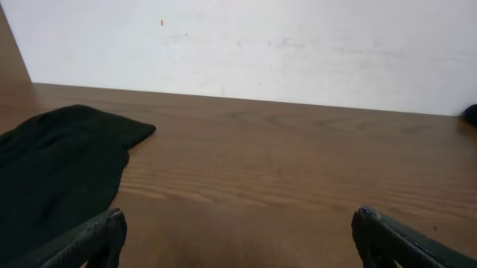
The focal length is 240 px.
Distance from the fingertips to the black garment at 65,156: 37.8 centimeters.
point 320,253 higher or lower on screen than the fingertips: Lower.
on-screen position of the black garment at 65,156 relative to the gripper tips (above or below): Above.
